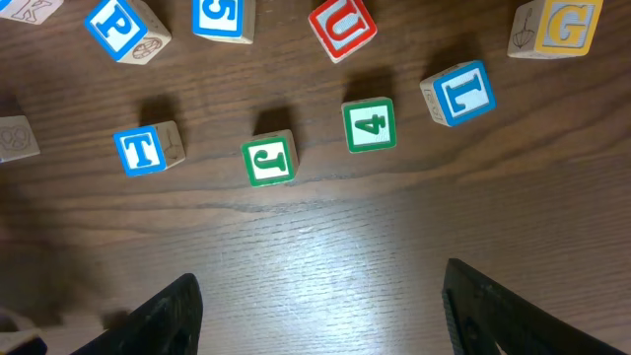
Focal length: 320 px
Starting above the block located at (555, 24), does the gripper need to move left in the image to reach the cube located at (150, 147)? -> Yes
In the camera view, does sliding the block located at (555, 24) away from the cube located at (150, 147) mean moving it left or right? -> Right
